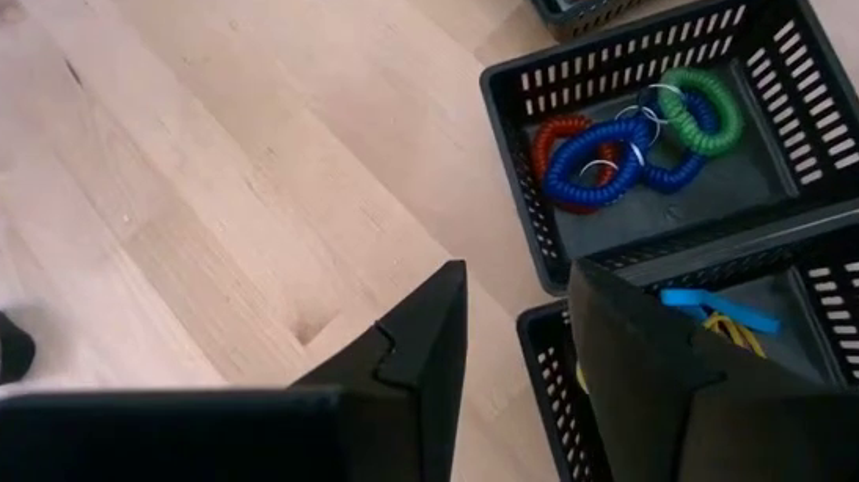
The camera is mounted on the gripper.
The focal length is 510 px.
<question>Say how the jaws should travel, in their own frame, to arrive at the small black basket at (x=858, y=322). [cm] Use a full sentence.</question>
<answer>The TCP reaches the small black basket at (x=858, y=322) after a tool-frame translation of 16.1 centimetres right, 7.8 centimetres down and 9.8 centimetres forward.</answer>
